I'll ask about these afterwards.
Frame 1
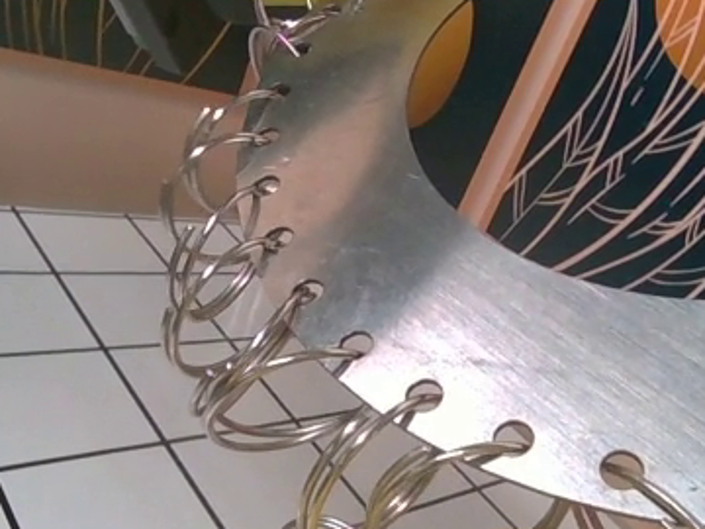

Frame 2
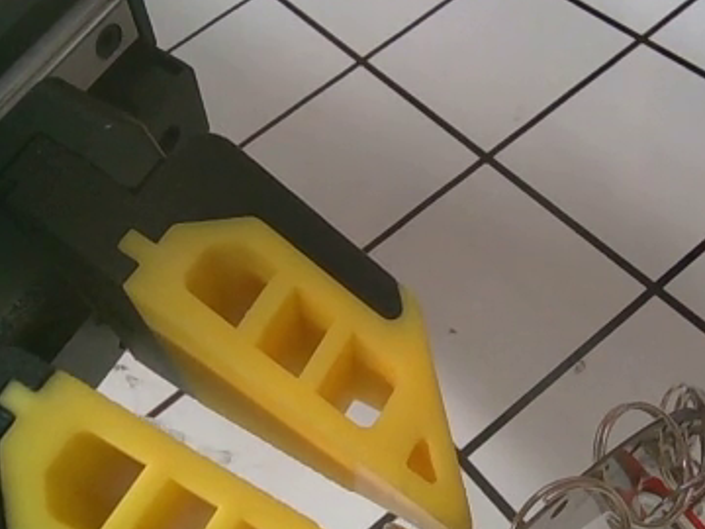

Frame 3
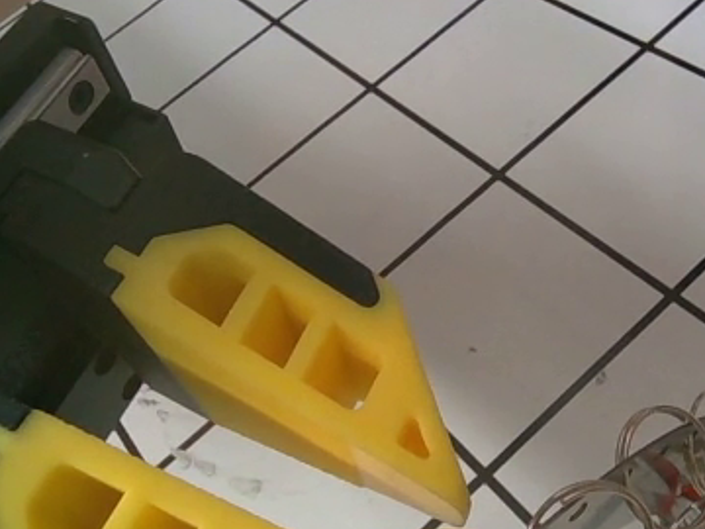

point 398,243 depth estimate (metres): 0.35
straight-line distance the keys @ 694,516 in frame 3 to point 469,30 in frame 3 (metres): 0.28
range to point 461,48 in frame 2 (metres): 0.39
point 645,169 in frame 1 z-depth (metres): 0.61
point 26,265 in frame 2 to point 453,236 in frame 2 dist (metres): 0.23
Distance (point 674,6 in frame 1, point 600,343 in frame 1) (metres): 0.60
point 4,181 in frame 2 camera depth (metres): 0.11
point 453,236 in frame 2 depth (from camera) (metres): 0.33
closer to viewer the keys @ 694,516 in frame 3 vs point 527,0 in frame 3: keys @ 694,516 in frame 3
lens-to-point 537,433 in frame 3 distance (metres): 0.28
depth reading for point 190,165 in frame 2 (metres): 0.11
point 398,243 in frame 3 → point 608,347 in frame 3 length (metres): 0.11
